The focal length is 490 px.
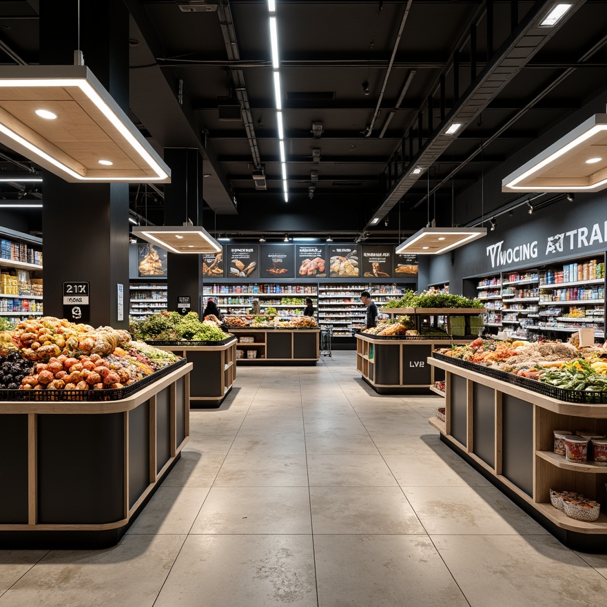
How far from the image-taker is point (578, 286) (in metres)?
9.03

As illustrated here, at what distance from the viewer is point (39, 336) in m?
3.60

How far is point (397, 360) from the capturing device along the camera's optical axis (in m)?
8.65

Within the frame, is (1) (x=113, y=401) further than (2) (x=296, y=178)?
No

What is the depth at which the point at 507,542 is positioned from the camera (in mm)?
3086

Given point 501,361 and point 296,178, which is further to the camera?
point 296,178

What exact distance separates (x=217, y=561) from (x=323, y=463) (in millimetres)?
2016

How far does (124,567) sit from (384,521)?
1.71 metres

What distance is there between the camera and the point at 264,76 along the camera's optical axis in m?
7.51

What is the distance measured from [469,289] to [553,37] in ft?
28.5

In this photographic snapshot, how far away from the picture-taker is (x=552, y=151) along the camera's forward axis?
3823mm

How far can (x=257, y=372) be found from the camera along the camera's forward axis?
39.2 ft

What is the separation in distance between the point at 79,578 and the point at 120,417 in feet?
2.99

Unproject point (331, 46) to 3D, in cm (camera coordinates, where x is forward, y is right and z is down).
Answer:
(655, 38, -343)

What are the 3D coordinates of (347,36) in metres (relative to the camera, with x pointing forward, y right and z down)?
(6.28, 0.56, -3.42)

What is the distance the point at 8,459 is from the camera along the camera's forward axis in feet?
9.96

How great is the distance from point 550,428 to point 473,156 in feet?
26.7

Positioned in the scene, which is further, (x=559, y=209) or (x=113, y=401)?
(x=559, y=209)

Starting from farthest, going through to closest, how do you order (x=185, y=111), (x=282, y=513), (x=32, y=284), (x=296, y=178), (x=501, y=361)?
(x=296, y=178), (x=32, y=284), (x=185, y=111), (x=501, y=361), (x=282, y=513)

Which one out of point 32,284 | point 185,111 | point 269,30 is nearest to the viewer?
point 269,30

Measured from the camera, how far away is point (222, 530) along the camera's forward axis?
3.25 meters

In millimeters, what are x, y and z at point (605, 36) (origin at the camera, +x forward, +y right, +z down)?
(5999, 3695, -3264)

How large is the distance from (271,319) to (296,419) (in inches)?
305
